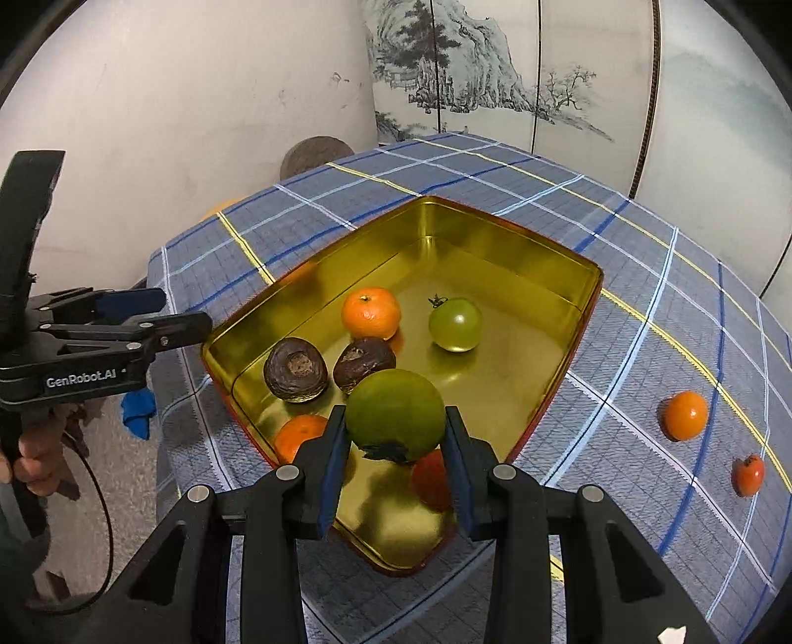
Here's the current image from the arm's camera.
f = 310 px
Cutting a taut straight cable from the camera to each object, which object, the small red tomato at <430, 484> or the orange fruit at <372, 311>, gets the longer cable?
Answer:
the orange fruit
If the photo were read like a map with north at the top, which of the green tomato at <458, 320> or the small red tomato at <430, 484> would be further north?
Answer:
the green tomato
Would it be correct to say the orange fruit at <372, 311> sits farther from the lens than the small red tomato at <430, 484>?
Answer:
yes
